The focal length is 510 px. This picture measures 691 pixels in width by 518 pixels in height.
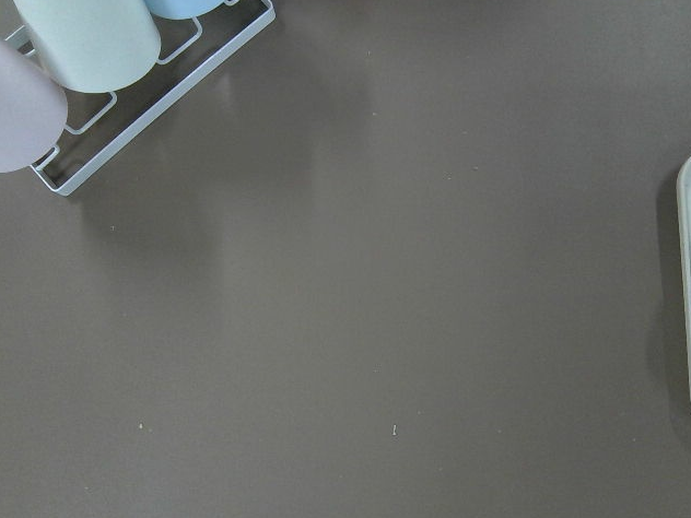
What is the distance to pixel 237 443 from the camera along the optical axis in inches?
14.70

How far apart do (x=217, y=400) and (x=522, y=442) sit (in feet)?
0.738

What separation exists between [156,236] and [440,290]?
22.3 centimetres

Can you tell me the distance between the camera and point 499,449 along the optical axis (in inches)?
14.40

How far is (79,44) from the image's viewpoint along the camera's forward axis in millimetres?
297

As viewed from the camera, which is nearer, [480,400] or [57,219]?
[480,400]

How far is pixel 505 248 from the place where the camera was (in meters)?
0.386

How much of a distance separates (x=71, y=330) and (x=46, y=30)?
215mm

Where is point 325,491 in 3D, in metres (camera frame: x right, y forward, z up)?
(-0.015, 0.366, -0.168)

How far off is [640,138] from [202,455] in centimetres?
41.0

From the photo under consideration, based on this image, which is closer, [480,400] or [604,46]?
[480,400]

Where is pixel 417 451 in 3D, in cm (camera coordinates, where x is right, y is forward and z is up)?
(5.2, 36.8, -14.0)

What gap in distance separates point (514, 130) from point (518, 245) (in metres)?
0.091

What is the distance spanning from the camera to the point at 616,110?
1.304 ft

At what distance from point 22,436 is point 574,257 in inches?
17.18

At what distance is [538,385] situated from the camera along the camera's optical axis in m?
0.371

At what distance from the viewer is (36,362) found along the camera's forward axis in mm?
387

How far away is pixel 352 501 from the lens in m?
0.365

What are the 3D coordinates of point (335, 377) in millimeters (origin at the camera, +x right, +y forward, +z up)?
(-8, 377, -88)

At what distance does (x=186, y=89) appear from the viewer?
1.349 ft
